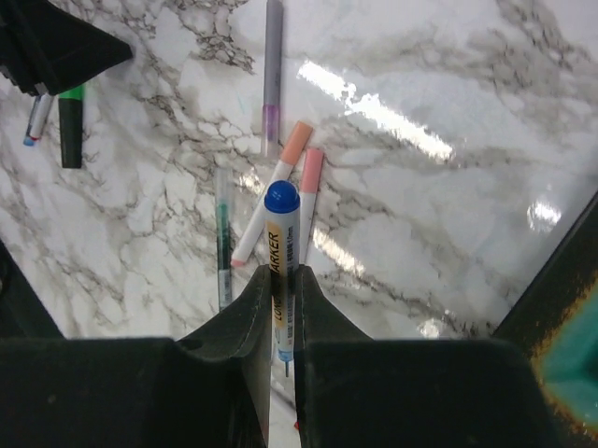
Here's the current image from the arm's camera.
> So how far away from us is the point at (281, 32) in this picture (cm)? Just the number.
26.7
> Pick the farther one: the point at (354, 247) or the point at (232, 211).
point at (232, 211)
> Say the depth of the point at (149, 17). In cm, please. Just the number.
33.5
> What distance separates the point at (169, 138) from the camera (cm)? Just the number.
33.1
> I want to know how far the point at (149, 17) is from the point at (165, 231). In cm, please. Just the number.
19.9
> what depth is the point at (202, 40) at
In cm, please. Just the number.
30.7
